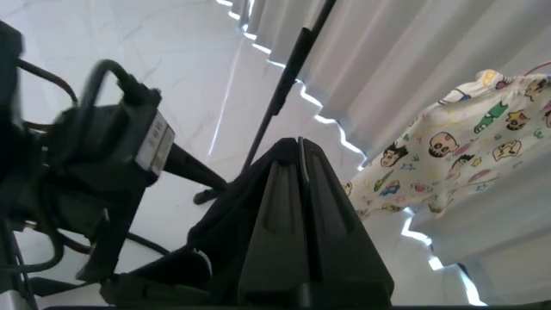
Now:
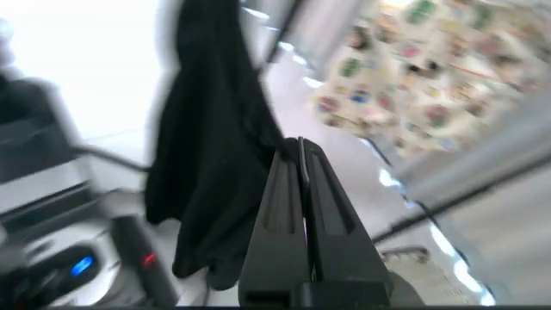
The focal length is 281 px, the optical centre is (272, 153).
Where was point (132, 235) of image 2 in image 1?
out of view
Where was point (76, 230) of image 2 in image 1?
out of view
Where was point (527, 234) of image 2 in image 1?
out of view
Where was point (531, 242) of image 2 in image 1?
out of view
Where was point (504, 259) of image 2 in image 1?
out of view
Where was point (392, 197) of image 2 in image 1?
[419, 252]
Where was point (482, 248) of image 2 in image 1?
out of view
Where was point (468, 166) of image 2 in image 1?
[513, 224]
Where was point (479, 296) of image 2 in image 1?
out of view
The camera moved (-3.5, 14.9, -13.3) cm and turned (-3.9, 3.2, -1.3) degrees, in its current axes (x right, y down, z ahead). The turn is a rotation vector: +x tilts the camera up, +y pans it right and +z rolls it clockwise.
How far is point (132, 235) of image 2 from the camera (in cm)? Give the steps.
In image 1: out of view, so can't triangulate
Estimated depth ≈ 71.6 cm
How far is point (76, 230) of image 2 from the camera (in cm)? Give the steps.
In image 1: out of view, so can't triangulate
Estimated depth ≈ 49.0 cm
